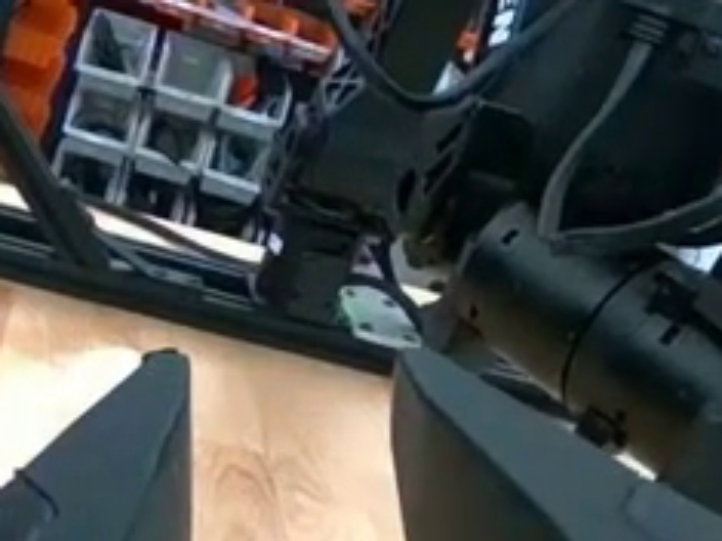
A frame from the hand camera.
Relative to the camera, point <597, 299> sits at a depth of 297 mm.
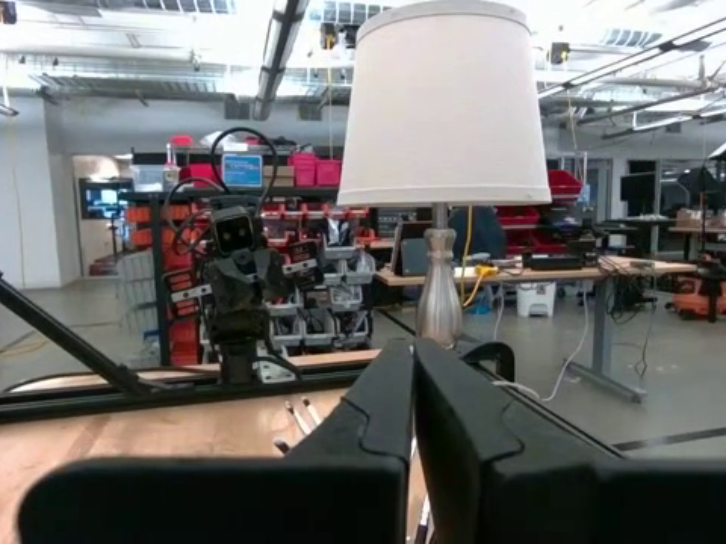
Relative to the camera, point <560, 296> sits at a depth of 5110 mm.
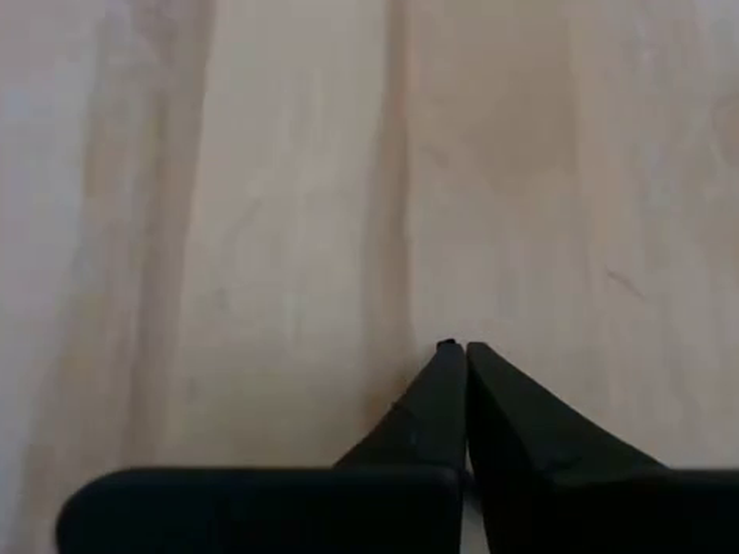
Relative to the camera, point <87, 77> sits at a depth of 127 mm.
